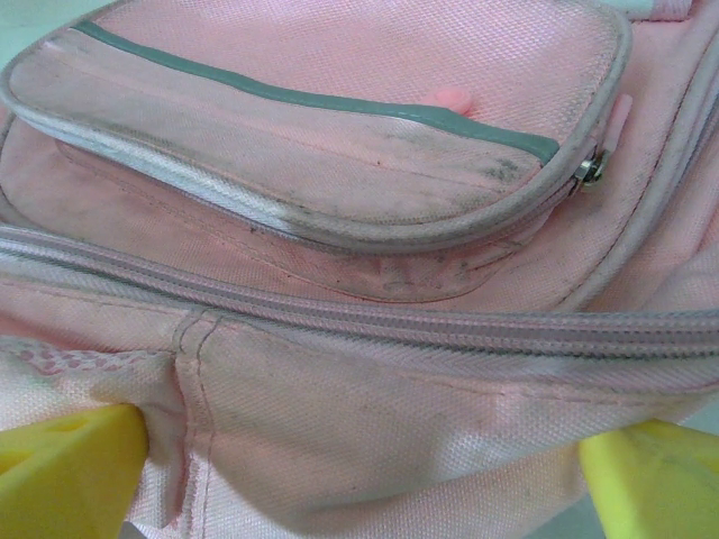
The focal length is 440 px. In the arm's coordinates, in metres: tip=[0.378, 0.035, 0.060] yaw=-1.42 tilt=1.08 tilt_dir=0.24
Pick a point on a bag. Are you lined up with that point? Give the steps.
Bag: at (318, 233)
Going straight down, the gripper lands at: (363, 427)
Offset right in the picture ≈ -0.008 m
Offset up in the picture ≈ 0.040 m
Picture right, in the arm's axes = (cos(yaw), sin(yaw)) = (cos(-1.42), sin(-1.42)) = (0.150, -0.989)
Picture up, in the arm's axes = (-sin(yaw), cos(yaw)) = (0.989, 0.150)
Move = offset right × picture right + offset up × picture up = -0.008 × (0.150, -0.989) + 0.040 × (0.989, 0.150) = (0.038, 0.014) m
Target = tip + move = (0.378, 0.035) + (0.038, 0.014) = (0.416, 0.049) m
Length of the move = √(0.038² + 0.014²) = 0.040 m
Lined up (within 0.02 m)? 0.040 ≥ 0.02, so no
